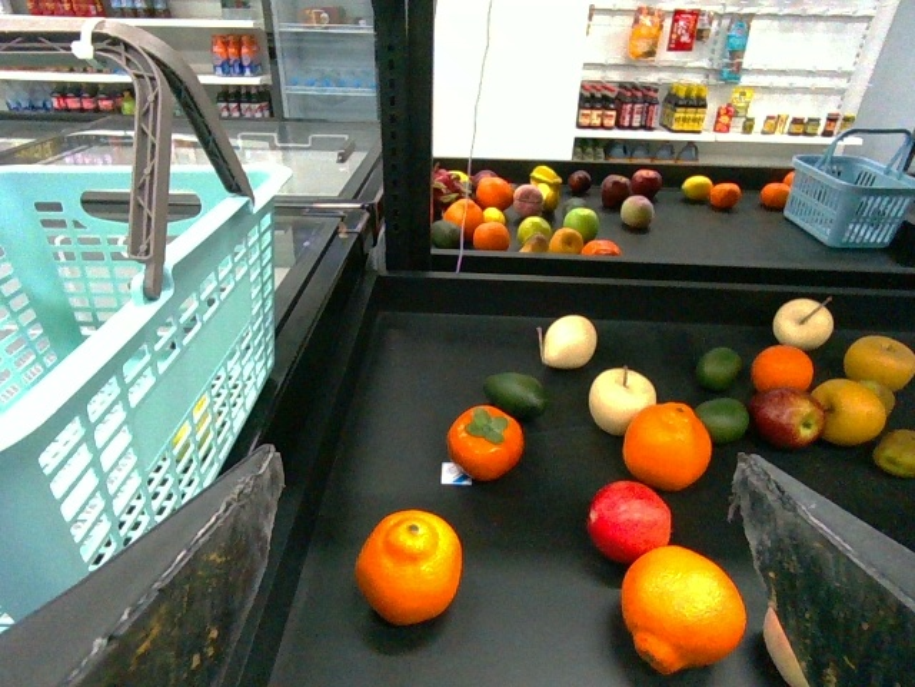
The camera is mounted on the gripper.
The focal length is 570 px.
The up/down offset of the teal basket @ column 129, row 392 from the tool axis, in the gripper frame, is 0.096 m down.
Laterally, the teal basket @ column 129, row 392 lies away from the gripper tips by 0.178 m to the left.
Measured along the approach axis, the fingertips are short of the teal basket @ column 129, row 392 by 0.166 m.
